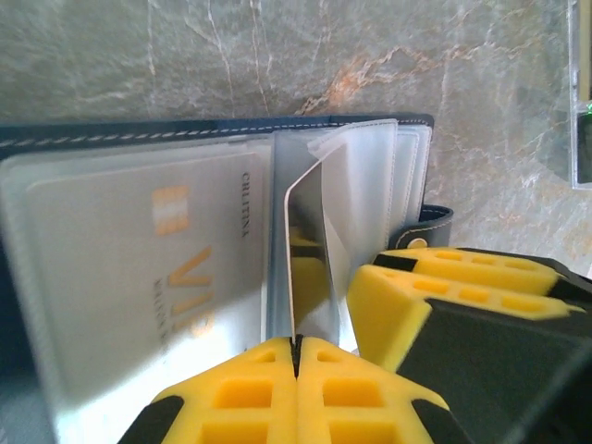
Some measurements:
The credit card at pixel <310, 251> and the spot at pixel <502, 208> differ in depth, and the closer of them is the credit card at pixel <310, 251>.
The distance from the camera to the spot at pixel <65, 244> comes out to 7.4 centimeters.
Comparing how far the spot at pixel <77, 41> and the spot at pixel <242, 210> are from the camera, the nearer is the spot at pixel <77, 41>.
The range from the camera to the spot at pixel <43, 16> is 6.8 centimeters.
The spot at pixel <568, 24> lies at roughly 21.9 centimeters from the camera.
The z-distance from the camera to the spot at pixel <457, 327> is 9.3 centimeters.
